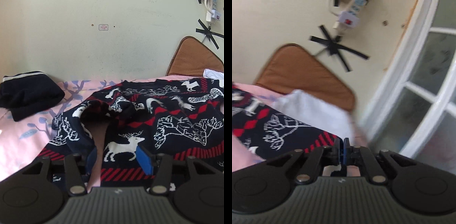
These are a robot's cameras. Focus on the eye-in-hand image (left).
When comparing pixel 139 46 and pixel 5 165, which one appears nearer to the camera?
pixel 5 165

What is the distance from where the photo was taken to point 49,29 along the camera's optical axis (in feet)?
1.163

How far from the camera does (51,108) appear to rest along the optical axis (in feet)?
1.031

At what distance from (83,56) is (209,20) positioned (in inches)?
21.40

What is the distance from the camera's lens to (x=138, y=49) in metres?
0.442

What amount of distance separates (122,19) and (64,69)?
0.841ft

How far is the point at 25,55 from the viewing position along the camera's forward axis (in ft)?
1.238

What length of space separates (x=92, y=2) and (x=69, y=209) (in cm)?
48.6

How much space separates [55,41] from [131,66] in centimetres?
27.9

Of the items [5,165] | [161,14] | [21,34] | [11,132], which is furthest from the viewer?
[161,14]

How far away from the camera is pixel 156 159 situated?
10.0 cm

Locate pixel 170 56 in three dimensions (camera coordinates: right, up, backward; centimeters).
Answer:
(22.1, 21.7, -47.0)

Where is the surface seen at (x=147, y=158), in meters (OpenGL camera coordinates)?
(0.029, -0.039, -0.108)

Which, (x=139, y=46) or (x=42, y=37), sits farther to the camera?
(x=139, y=46)

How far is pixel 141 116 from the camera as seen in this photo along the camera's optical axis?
28.0cm

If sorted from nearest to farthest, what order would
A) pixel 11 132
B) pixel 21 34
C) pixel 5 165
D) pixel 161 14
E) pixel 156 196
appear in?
pixel 156 196
pixel 5 165
pixel 11 132
pixel 21 34
pixel 161 14

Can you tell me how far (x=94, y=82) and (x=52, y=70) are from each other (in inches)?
6.04

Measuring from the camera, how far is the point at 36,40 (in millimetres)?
362

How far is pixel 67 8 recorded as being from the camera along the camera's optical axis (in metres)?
0.331

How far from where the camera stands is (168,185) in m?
0.059

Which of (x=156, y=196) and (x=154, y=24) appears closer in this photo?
(x=156, y=196)

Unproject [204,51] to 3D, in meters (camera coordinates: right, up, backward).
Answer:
(0.400, 0.269, -0.465)

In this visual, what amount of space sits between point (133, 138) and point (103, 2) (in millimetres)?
416
